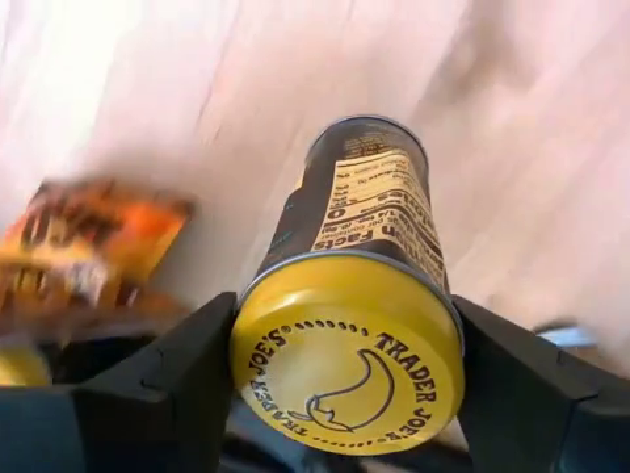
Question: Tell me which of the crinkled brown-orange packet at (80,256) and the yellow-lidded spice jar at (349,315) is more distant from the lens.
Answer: It's the crinkled brown-orange packet.

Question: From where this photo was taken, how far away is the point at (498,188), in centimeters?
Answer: Looks like 23.1 centimeters.

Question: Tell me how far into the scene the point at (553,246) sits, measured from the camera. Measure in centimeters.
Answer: Around 24.6 centimeters.

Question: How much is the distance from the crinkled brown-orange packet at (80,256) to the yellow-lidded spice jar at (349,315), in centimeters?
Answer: Looks like 11.1 centimeters.

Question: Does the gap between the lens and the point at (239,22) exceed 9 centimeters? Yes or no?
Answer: yes

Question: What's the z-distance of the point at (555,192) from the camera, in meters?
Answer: 0.235 meters or so.

